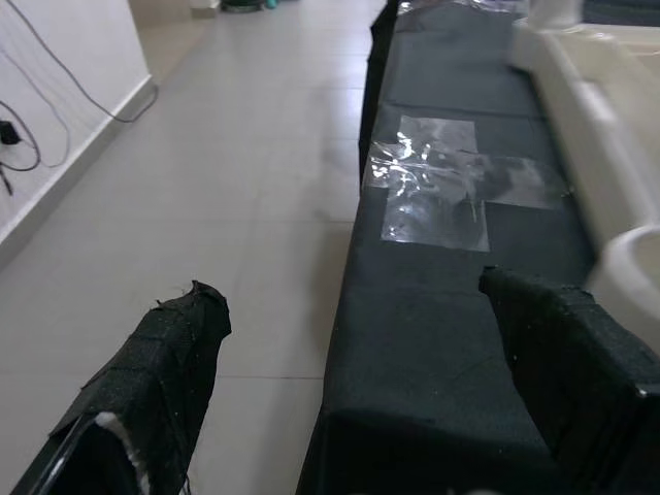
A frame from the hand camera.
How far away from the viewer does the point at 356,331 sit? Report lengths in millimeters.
It's about 181 millimeters away.
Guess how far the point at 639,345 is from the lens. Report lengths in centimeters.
I'd estimate 6.5 centimeters.
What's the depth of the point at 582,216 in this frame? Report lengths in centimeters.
I'd say 23.3 centimeters.
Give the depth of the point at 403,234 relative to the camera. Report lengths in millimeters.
Approximately 232 millimeters.
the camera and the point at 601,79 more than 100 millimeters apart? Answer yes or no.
yes
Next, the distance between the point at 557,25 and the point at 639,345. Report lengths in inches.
15.3 inches
